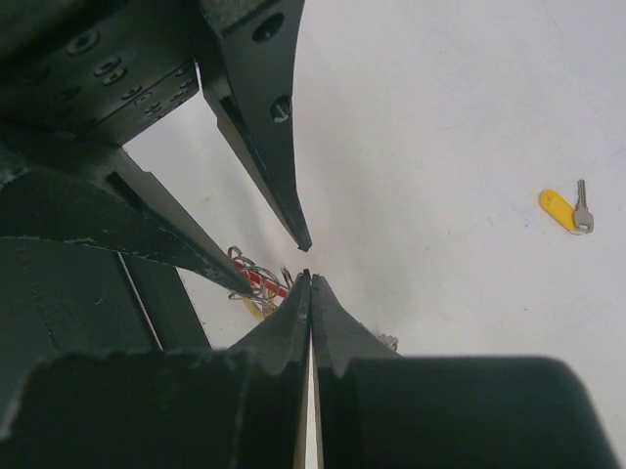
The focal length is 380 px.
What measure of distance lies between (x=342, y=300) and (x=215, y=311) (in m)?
0.103

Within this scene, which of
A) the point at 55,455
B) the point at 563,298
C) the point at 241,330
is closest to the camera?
the point at 55,455

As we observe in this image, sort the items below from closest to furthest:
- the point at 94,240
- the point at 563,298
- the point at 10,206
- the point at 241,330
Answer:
the point at 10,206, the point at 94,240, the point at 241,330, the point at 563,298

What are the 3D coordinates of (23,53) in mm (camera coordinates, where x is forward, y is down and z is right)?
(64, -31, -49)

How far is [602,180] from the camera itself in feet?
1.231

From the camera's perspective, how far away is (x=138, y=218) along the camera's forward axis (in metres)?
0.106

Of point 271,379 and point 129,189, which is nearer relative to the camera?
point 271,379

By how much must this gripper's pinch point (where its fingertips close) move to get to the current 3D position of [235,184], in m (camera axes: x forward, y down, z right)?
(0.168, -0.064, -0.064)

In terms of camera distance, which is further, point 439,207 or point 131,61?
point 439,207

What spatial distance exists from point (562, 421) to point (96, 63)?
9.6cm

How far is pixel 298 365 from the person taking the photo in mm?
70

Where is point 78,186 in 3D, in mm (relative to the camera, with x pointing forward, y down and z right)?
(84, -12, -52)

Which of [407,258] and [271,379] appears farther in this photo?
[407,258]

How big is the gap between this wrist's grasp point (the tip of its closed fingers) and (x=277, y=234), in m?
0.171

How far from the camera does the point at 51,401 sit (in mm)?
31

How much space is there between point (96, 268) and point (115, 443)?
300mm

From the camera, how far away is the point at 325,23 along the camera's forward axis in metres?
0.352

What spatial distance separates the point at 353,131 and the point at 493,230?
0.157 metres

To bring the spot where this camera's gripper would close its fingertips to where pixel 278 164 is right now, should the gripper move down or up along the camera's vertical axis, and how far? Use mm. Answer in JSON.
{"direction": "up", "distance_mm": 43}

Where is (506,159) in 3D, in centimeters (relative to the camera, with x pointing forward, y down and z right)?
(36.2, -7.6, 18.3)

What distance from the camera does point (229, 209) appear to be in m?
0.313

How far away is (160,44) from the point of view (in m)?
0.092

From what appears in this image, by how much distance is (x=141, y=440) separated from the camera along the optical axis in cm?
2.9

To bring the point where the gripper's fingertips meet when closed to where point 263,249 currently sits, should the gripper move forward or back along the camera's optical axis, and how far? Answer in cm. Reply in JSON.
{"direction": "forward", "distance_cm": 16.3}

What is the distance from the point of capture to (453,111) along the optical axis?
36.0cm

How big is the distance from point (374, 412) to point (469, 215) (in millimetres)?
346

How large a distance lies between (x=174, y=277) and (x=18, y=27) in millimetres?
255
